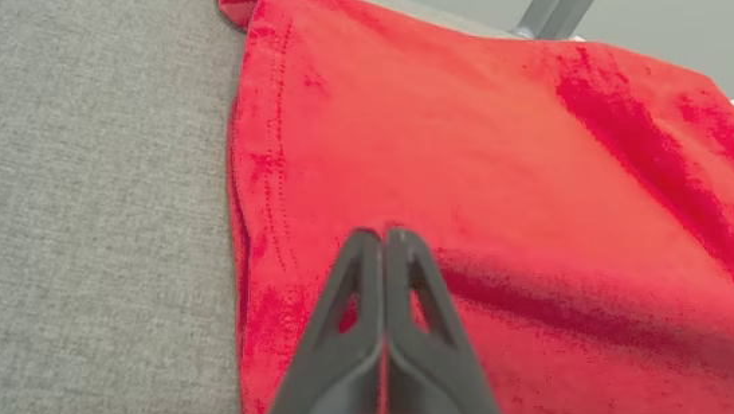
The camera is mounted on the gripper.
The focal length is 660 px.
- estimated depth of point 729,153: 33.1 centimeters
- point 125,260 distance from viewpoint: 18.8 centimeters
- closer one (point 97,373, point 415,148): point 97,373
